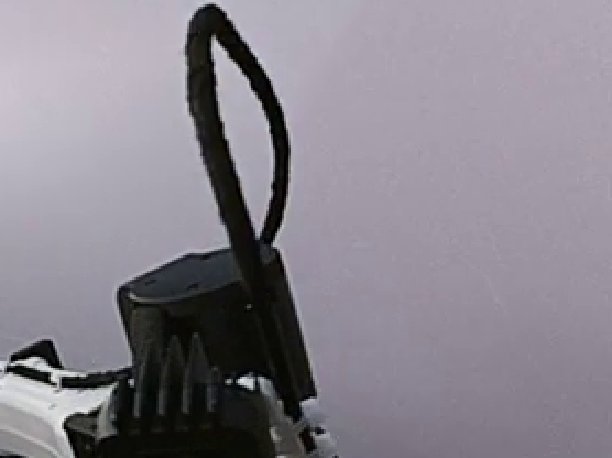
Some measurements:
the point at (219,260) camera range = 27.3 centimetres
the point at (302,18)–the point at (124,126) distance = 20.5 centimetres
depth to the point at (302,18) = 72.2 centimetres
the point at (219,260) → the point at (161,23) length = 49.2 centimetres
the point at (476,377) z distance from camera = 75.7 centimetres
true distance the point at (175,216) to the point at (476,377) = 34.9 centimetres
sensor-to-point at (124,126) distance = 70.3 centimetres
